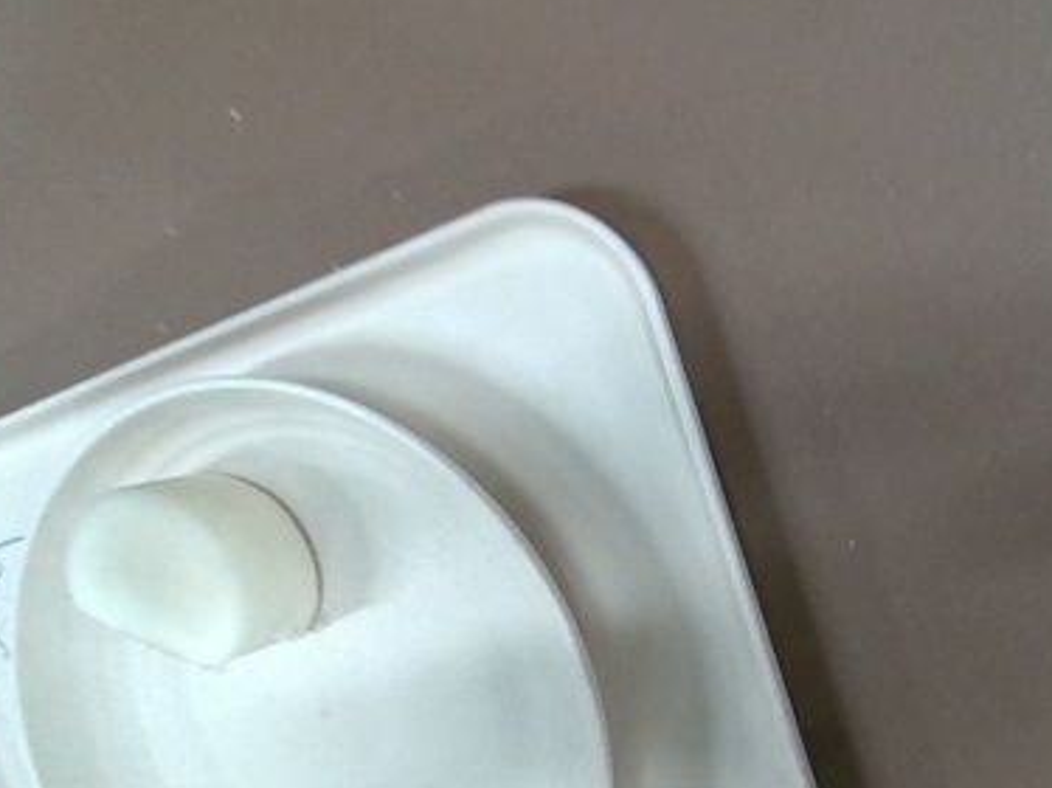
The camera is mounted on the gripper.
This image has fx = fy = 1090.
* **the bun breadth:** 2.5 inches
* **closer to camera (the tray vs the plate):** The tray
* **the bun near column 192, row 561 ↔ the tray near column 693, row 592 distance:** 5.3 inches
